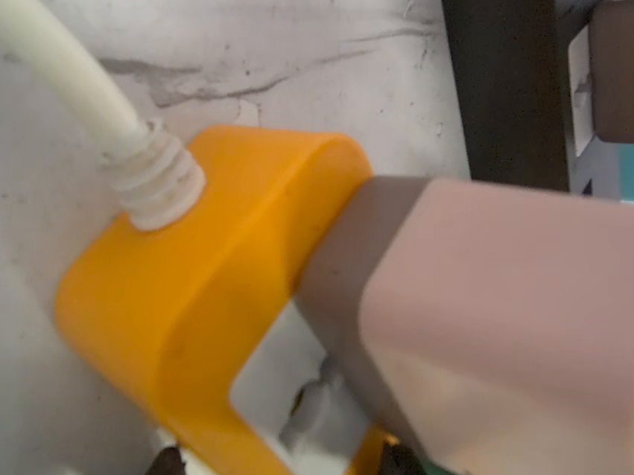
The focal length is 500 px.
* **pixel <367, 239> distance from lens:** 7.3 cm
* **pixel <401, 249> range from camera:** 6.9 cm
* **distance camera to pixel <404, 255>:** 6.8 cm
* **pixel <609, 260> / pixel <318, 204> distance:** 3.8 cm
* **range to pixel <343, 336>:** 7.4 cm
